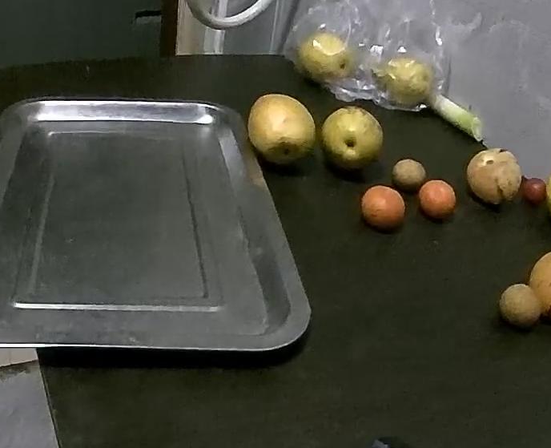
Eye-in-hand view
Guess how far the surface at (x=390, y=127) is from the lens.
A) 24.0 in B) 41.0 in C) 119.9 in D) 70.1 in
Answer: A) 24.0 in
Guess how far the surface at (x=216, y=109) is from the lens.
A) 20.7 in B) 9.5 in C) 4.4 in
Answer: A) 20.7 in
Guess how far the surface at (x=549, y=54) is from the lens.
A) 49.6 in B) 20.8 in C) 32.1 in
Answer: B) 20.8 in
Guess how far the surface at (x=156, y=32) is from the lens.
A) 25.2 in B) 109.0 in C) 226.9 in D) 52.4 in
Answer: D) 52.4 in
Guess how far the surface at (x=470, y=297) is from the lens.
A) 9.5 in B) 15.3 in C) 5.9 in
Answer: B) 15.3 in
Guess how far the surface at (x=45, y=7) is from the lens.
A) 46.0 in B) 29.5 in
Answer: A) 46.0 in
